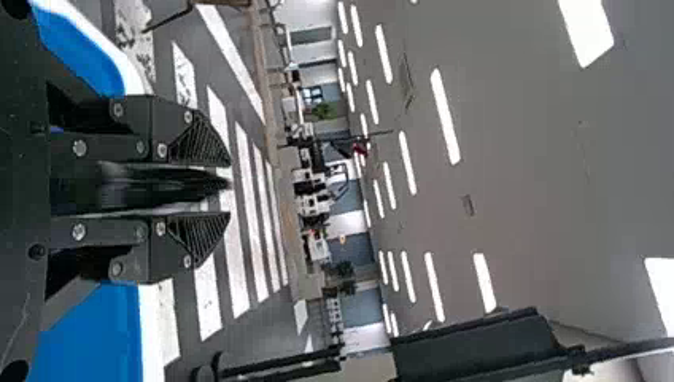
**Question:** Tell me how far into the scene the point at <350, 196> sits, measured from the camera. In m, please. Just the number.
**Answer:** 10.09

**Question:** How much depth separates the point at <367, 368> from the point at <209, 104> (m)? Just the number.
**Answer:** 1.02

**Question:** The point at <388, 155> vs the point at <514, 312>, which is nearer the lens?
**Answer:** point at <514, 312>

